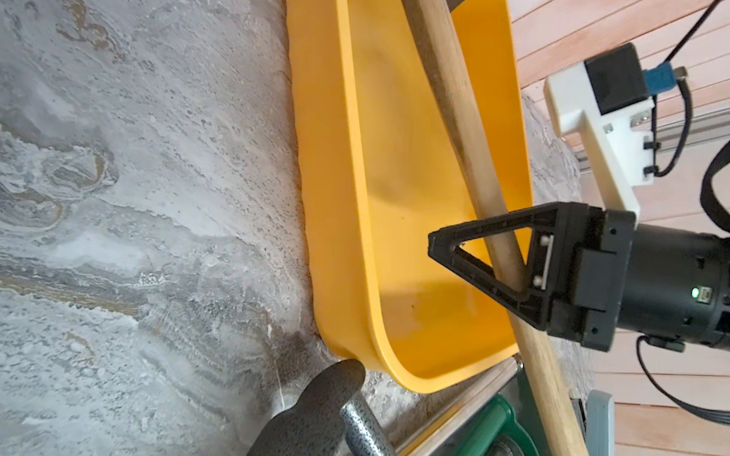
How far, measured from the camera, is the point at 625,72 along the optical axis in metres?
0.220

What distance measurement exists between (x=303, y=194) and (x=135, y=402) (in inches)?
5.54

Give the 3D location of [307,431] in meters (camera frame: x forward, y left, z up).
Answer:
(0.207, 0.028, -0.094)

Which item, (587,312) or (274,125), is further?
(274,125)

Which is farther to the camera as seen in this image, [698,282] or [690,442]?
[690,442]

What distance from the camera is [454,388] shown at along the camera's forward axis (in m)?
0.387

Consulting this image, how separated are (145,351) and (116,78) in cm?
12.5

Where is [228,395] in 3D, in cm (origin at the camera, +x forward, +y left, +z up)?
(22.9, 7.3, -8.5)

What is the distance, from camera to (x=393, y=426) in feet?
1.055

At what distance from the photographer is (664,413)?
27.59 inches

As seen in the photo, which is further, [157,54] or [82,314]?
[157,54]

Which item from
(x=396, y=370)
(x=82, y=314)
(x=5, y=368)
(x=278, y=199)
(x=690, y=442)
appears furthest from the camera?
(x=690, y=442)

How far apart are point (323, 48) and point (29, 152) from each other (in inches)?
5.94

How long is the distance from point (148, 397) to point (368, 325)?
4.29 inches

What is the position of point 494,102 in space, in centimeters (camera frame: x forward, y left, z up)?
(41.1, -12.6, 11.4)

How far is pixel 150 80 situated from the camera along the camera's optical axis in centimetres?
22.6

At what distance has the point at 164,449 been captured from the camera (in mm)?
202

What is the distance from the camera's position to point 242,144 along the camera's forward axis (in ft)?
0.854

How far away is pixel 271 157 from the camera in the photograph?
0.274 meters

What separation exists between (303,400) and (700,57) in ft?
2.284

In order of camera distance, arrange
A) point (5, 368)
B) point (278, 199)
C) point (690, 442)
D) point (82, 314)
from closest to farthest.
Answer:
point (5, 368), point (82, 314), point (278, 199), point (690, 442)

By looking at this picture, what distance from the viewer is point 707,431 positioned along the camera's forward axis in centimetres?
65.8

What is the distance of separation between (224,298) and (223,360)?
3.1 centimetres
